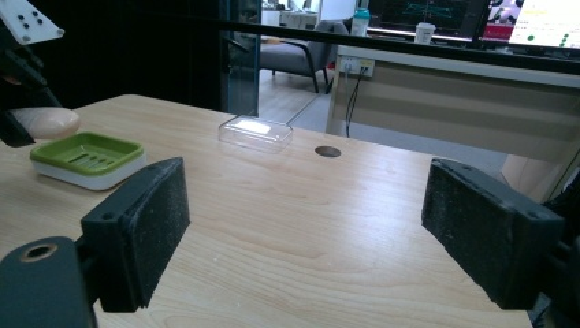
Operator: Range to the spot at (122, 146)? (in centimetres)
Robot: 43.2 cm
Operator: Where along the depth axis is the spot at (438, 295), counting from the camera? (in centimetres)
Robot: 27.8 cm
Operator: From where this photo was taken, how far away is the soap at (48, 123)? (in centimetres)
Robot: 32.2 cm
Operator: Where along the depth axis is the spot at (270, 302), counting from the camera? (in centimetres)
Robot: 25.8 cm
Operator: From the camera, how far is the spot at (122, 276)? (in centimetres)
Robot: 6.6 cm
